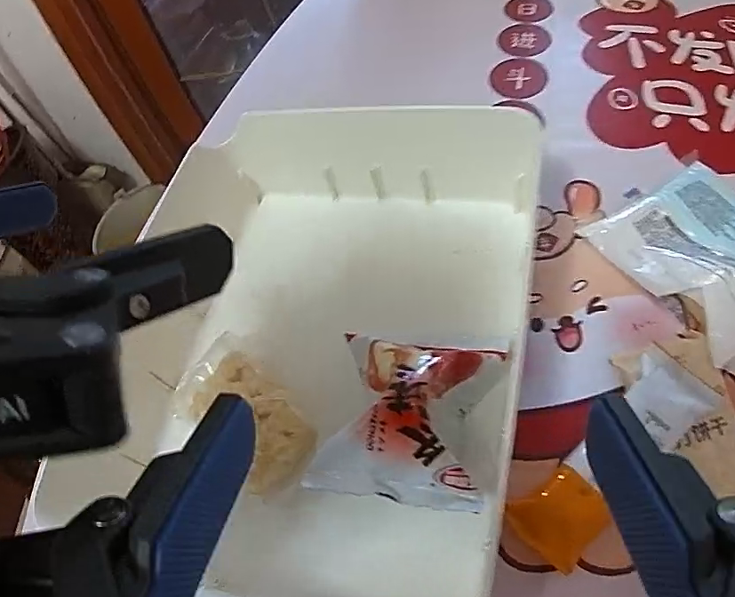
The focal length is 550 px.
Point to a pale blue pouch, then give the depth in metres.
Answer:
(703, 241), 0.296 metres

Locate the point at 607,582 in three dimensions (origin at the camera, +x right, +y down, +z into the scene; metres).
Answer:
(0.122, 0.154, 0.239)

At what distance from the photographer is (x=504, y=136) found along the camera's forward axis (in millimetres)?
323

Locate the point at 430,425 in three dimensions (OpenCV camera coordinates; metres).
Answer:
(0.029, 0.060, 0.251)

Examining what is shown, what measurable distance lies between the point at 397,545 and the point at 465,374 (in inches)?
4.08

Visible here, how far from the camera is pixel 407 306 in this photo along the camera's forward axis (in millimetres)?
357

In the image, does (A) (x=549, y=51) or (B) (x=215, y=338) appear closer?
(B) (x=215, y=338)

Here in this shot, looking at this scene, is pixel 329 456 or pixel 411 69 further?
pixel 411 69

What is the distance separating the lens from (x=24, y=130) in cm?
107.9

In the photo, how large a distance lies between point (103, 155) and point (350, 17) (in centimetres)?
104.4

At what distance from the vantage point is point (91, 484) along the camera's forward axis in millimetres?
289

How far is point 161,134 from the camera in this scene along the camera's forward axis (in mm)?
1264

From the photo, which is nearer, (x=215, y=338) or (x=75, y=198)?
(x=215, y=338)

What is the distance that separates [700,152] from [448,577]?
0.361 m

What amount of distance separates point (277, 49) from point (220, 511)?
1.931 ft

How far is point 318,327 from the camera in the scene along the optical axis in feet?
1.198

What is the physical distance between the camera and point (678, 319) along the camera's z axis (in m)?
0.303

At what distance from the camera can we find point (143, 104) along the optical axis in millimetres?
1183
